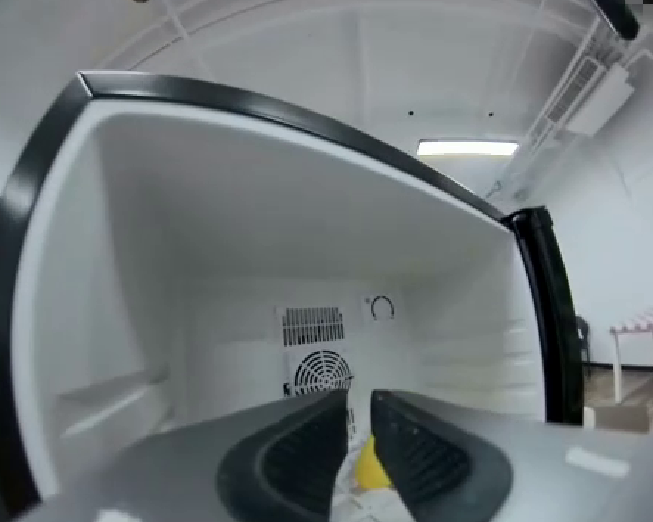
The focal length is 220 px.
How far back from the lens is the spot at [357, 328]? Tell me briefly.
Relative to the camera, the spot at [357, 328] sits at a depth of 337 millimetres.
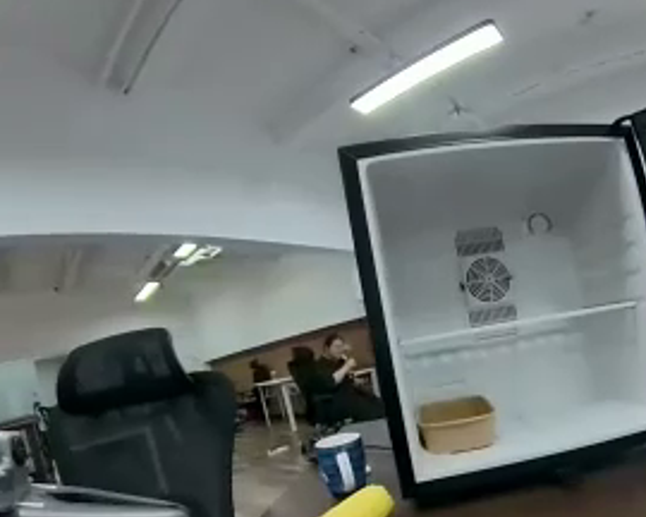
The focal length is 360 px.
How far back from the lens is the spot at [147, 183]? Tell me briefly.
Relative to the camera, the spot at [147, 183] sits at a depth of 3072 millimetres.
